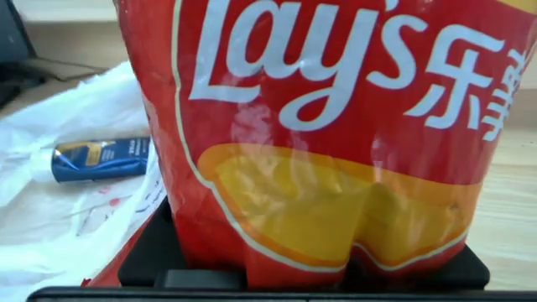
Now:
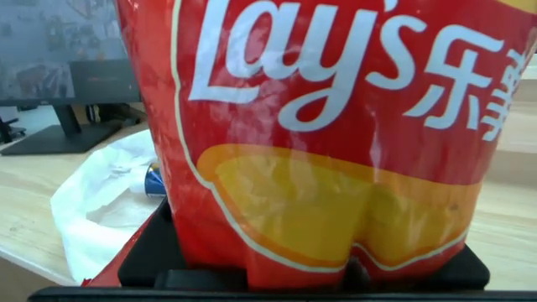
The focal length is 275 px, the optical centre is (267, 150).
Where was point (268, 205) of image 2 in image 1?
moved
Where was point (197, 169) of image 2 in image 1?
moved
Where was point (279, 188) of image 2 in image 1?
moved
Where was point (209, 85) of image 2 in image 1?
moved
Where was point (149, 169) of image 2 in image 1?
[55, 152]
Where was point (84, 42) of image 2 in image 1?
out of view
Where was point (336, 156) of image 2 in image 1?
moved
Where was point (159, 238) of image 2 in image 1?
on the gripper
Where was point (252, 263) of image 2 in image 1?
moved
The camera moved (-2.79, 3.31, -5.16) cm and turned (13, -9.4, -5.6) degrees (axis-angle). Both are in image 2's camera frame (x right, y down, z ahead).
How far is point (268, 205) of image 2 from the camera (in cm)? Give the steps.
Same point in image 1: it moved, so can't triangulate
Estimated depth ≈ 5.6 cm
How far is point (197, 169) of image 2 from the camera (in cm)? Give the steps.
Same point in image 1: it moved, so can't triangulate
Estimated depth ≈ 5.8 cm
